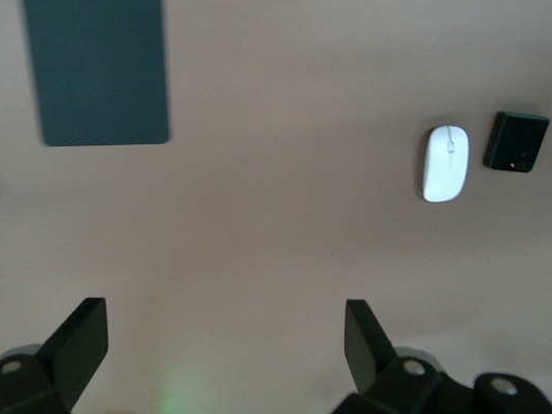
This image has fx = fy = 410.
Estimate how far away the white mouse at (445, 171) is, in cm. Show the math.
Real size ≈ 11.2 cm
Edges: (442, 201), (450, 126)
Size in the image = √((450 − 442)² + (201 − 126)²) = 75 px
Depth = focal length × real size / size in the image = 410 × 11.2 / 75 = 61.2 cm
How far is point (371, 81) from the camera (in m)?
0.540
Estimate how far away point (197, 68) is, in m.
0.509
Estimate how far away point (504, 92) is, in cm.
56.6
